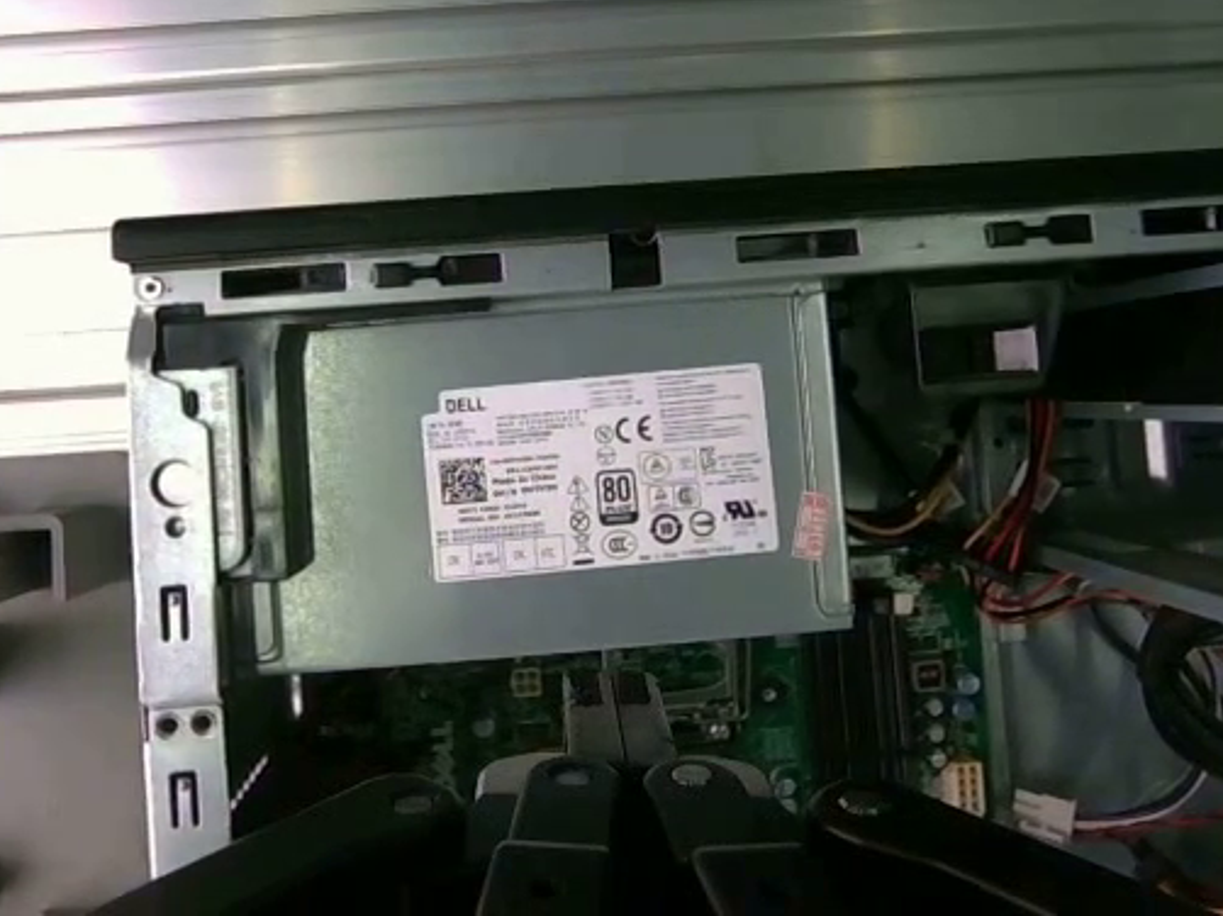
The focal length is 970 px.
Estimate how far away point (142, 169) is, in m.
0.376
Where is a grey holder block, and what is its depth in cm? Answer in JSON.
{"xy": [66, 551], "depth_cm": 32.6}
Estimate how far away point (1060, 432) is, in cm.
36.2
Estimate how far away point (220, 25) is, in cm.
38.0
